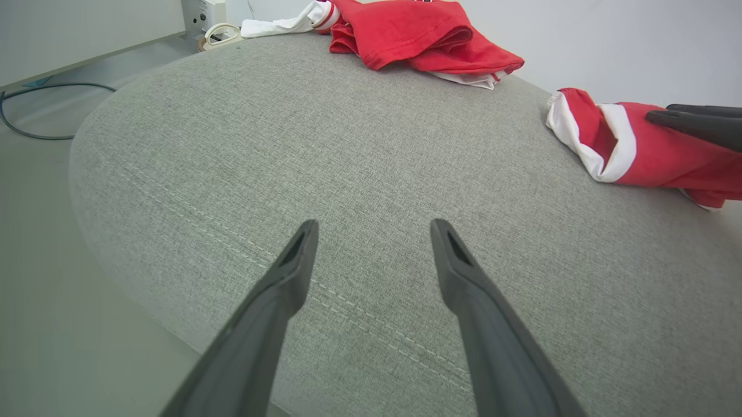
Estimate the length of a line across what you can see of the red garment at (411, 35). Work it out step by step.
Physical size ≈ 16.5 cm
Edges: (331, 31), (486, 39)
Size in the image = √((486 - 331)² + (39 - 31)²) = 155 px
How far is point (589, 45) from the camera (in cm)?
49.0
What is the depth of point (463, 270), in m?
0.077
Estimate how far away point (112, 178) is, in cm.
18.2
